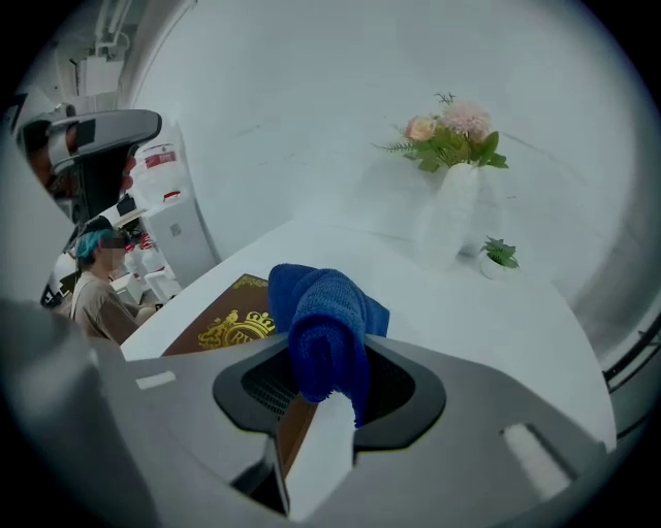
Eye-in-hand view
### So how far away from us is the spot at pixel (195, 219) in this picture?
27.7 inches.

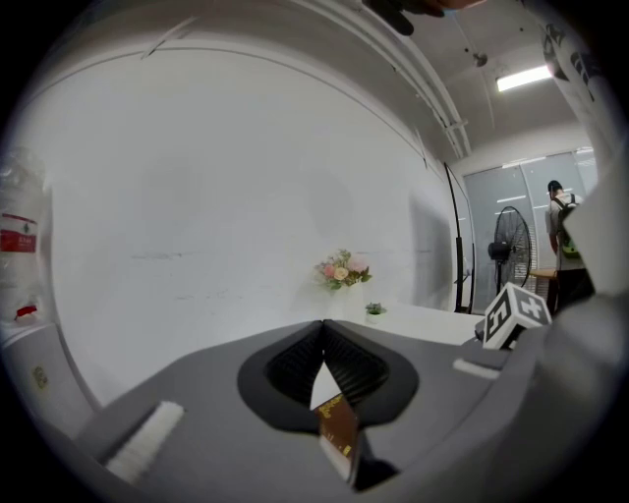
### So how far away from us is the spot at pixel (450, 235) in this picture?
68.2 inches.

